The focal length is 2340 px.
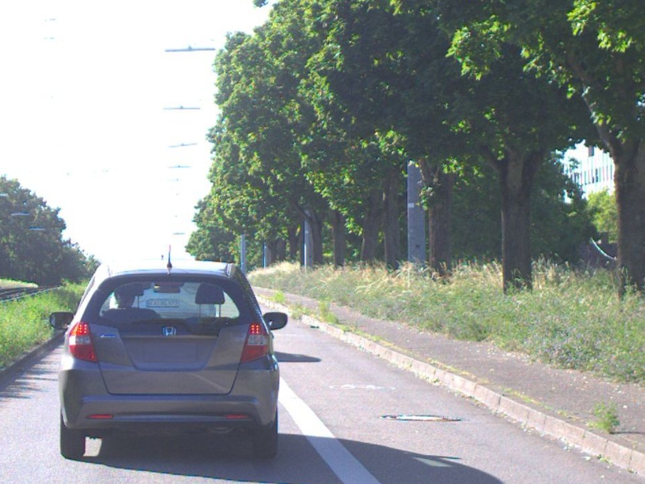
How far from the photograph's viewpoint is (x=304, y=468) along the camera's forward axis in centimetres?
1686

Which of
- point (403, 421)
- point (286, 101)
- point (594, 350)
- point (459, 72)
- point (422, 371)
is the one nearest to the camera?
point (403, 421)

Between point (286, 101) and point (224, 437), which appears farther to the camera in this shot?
point (286, 101)

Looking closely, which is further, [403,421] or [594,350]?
[594,350]

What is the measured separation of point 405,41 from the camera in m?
43.5

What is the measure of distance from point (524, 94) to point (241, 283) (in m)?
27.5

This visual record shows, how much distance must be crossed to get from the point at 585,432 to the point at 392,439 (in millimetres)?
1740

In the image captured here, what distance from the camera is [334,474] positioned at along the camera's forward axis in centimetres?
1655

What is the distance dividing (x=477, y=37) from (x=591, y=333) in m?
7.62

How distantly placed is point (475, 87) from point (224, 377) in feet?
86.6

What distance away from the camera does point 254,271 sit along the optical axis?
17.3m

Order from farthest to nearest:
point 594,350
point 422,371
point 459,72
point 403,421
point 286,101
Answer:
point 286,101
point 459,72
point 422,371
point 594,350
point 403,421

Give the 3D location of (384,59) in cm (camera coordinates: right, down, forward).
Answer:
(115, -338, 4383)

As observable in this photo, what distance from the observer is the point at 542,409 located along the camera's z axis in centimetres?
2310

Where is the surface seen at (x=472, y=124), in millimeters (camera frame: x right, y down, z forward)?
(2756, -2121, 43171)

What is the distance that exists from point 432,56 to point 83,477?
27503 millimetres

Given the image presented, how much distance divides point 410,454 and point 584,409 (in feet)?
13.0

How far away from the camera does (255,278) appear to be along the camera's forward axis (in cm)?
1719

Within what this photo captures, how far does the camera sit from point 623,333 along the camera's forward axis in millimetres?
27563

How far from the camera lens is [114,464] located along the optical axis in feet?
56.3

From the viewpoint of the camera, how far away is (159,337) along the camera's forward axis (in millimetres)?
16667

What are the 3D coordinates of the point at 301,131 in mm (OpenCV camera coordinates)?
(-609, -3184, 67993)
